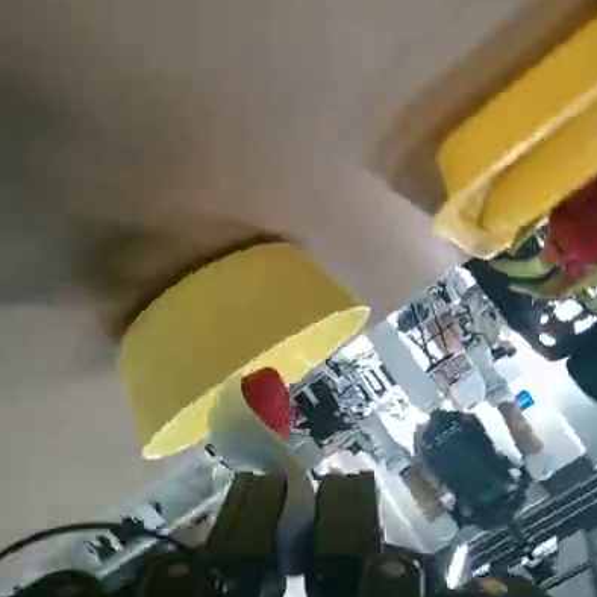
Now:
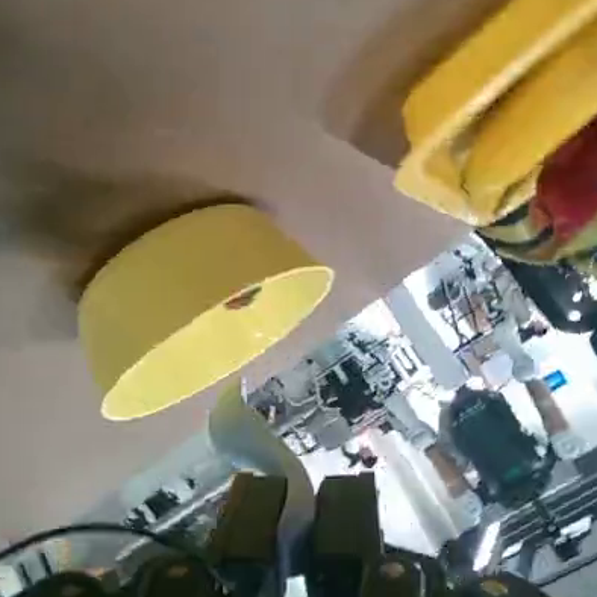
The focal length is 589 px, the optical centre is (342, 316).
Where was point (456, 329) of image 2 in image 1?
[426, 350]
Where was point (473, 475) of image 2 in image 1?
[448, 497]
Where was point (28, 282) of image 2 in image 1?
[77, 321]
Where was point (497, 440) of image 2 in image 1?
[472, 462]
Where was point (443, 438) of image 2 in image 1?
[418, 460]
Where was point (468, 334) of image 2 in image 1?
[438, 355]
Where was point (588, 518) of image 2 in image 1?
[555, 538]
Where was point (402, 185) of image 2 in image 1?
[441, 228]
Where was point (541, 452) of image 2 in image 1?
[515, 474]
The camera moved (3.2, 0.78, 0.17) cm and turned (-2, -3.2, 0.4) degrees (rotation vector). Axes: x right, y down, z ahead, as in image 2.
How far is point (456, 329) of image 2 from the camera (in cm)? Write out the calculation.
Same point in image 1: (426, 350)
Lens distortion: small
Without the rotation = (426, 350) rotated by (2, 3.2, -0.4) degrees = (460, 329)
Disparity in x = 460 - 456 = 4 px, too small to triangulate
Estimated depth ~ 614.0 cm
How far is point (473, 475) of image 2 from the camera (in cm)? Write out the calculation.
Same point in image 1: (448, 497)
Lens distortion: small
Without the rotation = (448, 497) rotated by (2, 3.2, -0.4) degrees = (482, 476)
Disparity in x = 482 - 473 = 9 px, too small to triangulate
Estimated depth ~ 223.1 cm
